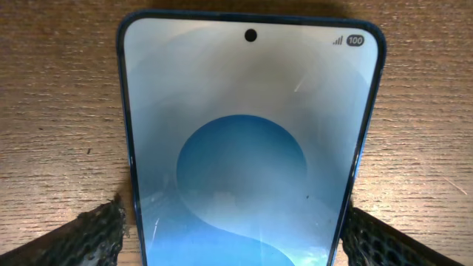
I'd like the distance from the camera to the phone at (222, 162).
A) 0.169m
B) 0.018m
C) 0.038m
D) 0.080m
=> D)
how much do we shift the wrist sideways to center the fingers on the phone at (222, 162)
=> 0.004m left
